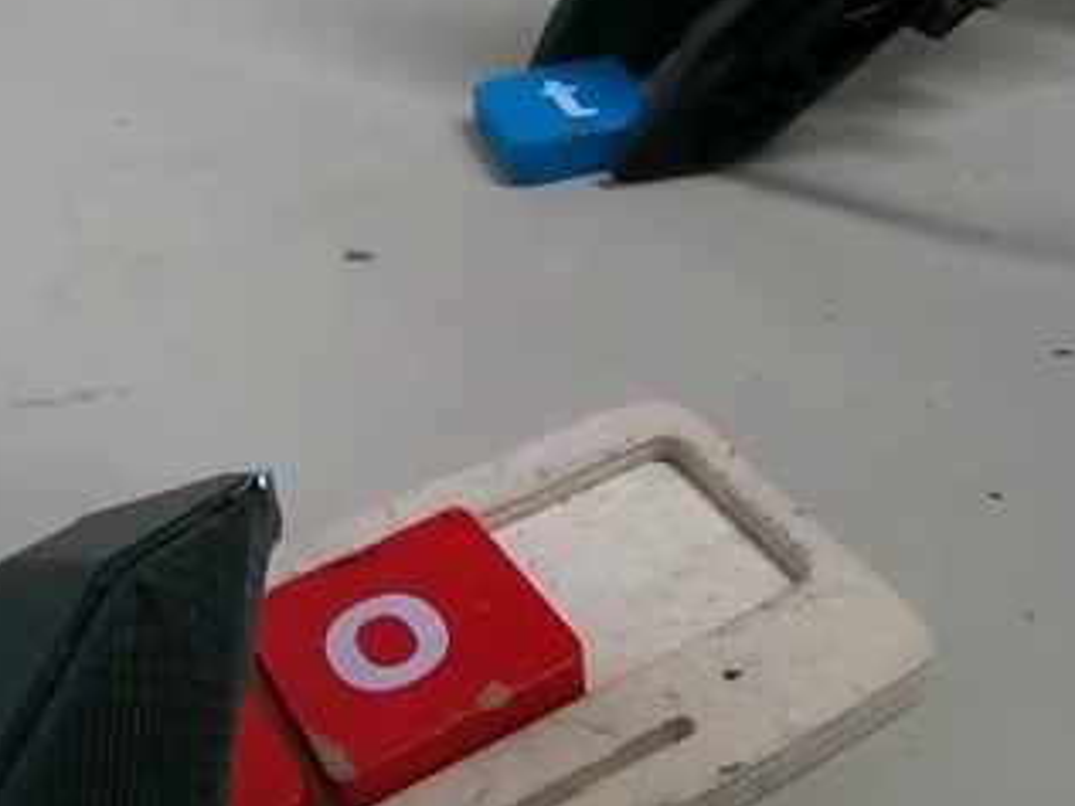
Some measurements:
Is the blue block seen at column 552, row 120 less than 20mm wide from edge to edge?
no
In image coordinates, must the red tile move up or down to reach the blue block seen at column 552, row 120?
up
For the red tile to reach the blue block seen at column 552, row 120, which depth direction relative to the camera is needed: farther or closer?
farther
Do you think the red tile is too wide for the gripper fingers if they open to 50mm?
no
